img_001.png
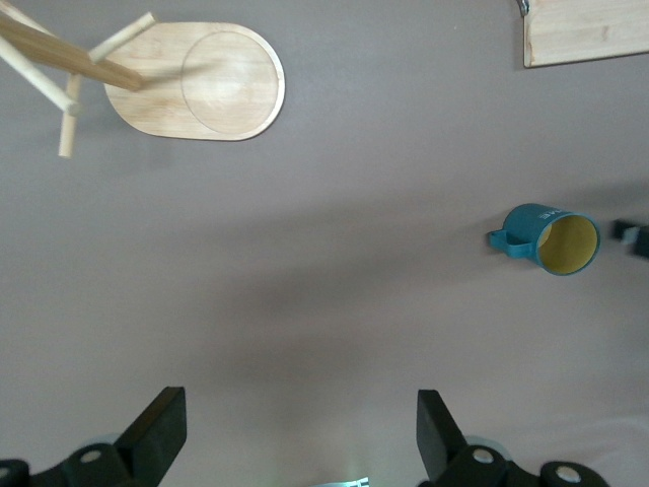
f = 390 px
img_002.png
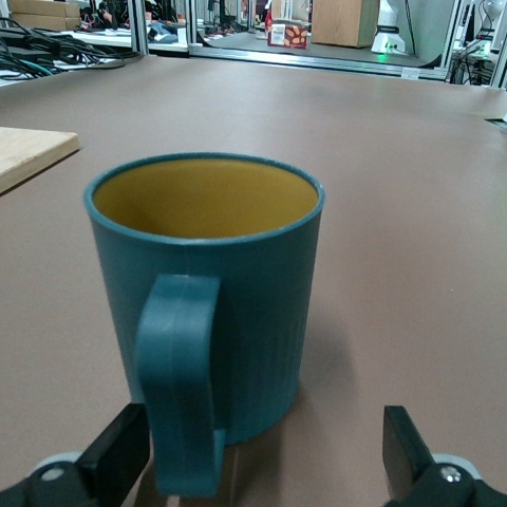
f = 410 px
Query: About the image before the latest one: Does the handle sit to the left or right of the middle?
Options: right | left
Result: right
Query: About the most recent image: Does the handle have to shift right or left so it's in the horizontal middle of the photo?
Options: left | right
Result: right
